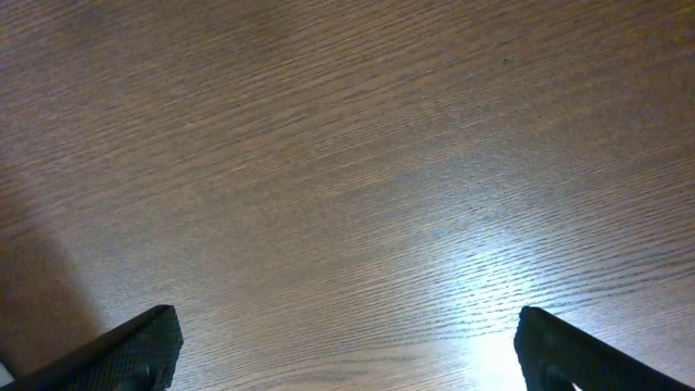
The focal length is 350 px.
**what is distance of the surface at <212, 252> to the camera
Measure in centimeters.**
22

**Could you tell me how far apart the surface at <212, 252> and the surface at <422, 332> really are in centimeters?**
15

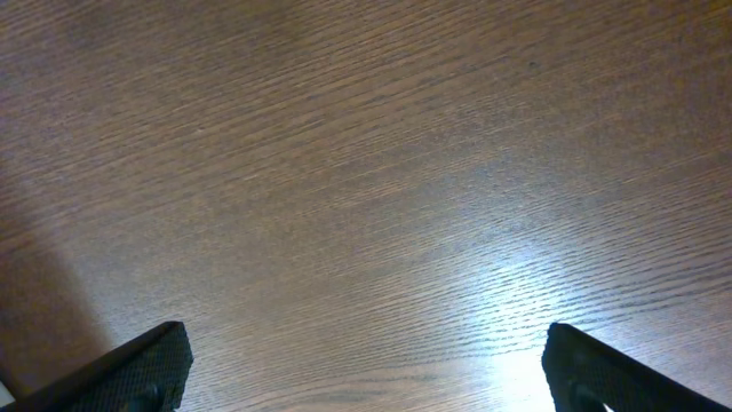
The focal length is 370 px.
**what is distance of the surface at <395, 134> to the camera
Measure in centimeters.**
20

**Could you tell me how far apart the surface at <378, 322> and the surface at <562, 172> really are in centimeters?**
14

